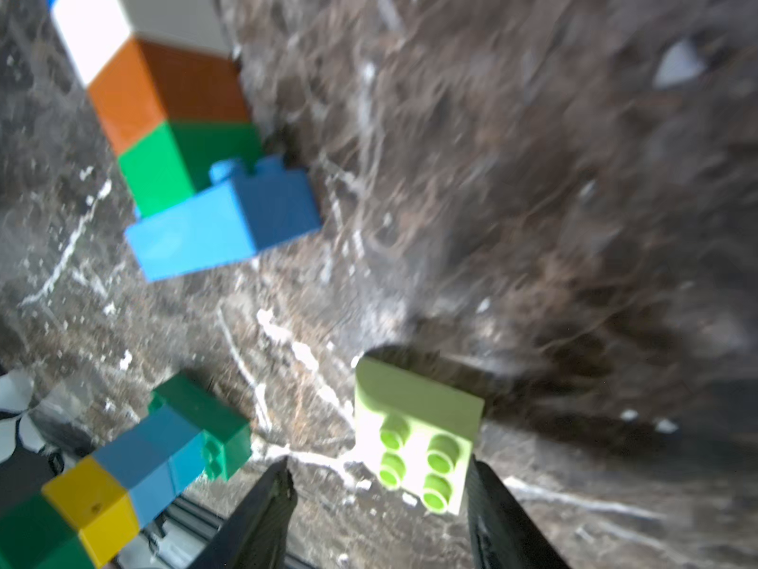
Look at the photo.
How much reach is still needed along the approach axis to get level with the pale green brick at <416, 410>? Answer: 1.5 cm
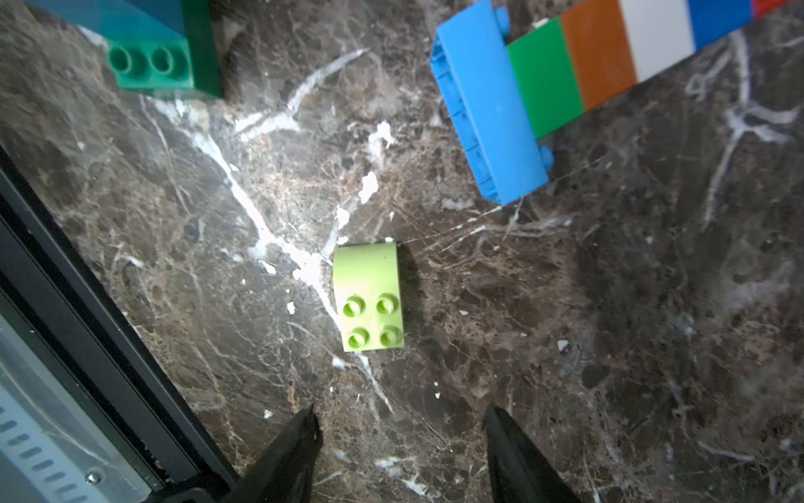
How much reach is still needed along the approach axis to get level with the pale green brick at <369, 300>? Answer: 5.1 cm
